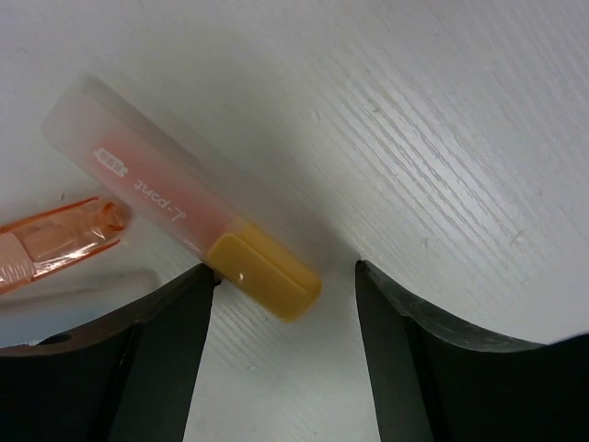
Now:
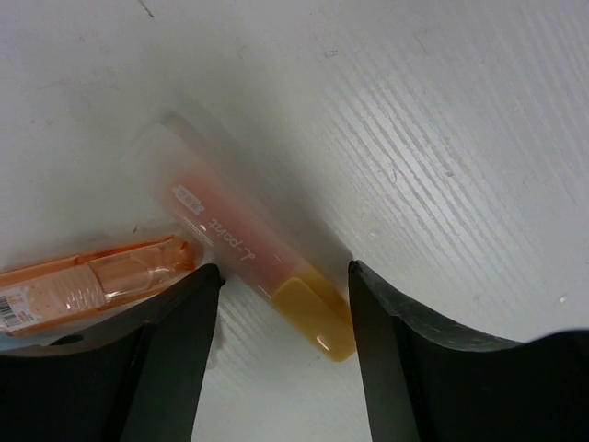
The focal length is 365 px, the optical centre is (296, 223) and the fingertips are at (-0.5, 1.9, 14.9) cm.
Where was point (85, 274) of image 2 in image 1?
[12, 245]
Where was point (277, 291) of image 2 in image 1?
[212, 249]
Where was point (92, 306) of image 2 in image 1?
[24, 277]
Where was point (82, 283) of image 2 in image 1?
[11, 254]
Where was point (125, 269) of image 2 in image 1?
[52, 236]
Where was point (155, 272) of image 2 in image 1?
[83, 236]
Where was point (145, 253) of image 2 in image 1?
[70, 217]
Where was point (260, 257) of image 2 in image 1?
[192, 216]
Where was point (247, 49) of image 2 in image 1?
out of view
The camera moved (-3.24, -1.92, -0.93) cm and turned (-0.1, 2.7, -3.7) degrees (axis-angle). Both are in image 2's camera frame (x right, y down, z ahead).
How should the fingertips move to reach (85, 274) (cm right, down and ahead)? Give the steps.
Match in image 1: (12, 245)
Lens distortion: small
Corrected for the turn = (12, 245) rotated by (0.1, -2.7, 3.7) degrees = (-18, 226)
Shift in x = -18 − 85 = -103 px
Pixels from centre = -18 − 296 = -314 px
Depth = (focal length × move right − pixels from centre × move ahead) / shift = (365 × (-3.24) − (-314) × (-0.93)) / (-103) = (-1182.6 − 292.02) / (-103) = -1474.62 / (-103) = 14.3 cm
Right of the camera = (x − centre x) × depth / focal length = (85 − 296) × 14.3 / 365 = -8.3 cm
Down from the camera = (y − centre y) × depth / focal length = (274 − 223) × 14.3 / 365 = 2.0 cm
From the fingertips = (right, down, depth) − fingertips = (-8.3, 2.0, 14.3) − (-0.5, 1.9, 14.9) = (-7.8, 0.1, -0.6) cm
Between the fingers? no
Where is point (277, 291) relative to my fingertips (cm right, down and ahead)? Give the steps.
Match in image 1: (212, 249)
Lens distortion: small
Corrected for the turn = (212, 249) rotated by (0.1, -2.7, 3.7) degrees = (192, 243)
Shift in x = 192 − 277 = -85 px
Pixels from centre = 192 − 296 = -104 px
Depth = (focal length × move right − pixels from centre × move ahead) / shift = (365 × (-3.24) − (-104) × (-0.93)) / (-85) = (-1182.6 − 96.72) / (-85) = -1279.32 / (-85) = 15.1 cm
Right of the camera = (x − centre x) × depth / focal length = (277 − 296) × 15.1 / 365 = -0.8 cm
Down from the camera = (y − centre y) × depth / focal length = (291 − 223) × 15.1 / 365 = 2.8 cm
From the fingertips = (right, down, depth) − fingertips = (-0.8, 2.8, 15.1) − (-0.5, 1.9, 14.9) = (-0.3, 0.9, 0.2) cm
Between the fingers? yes
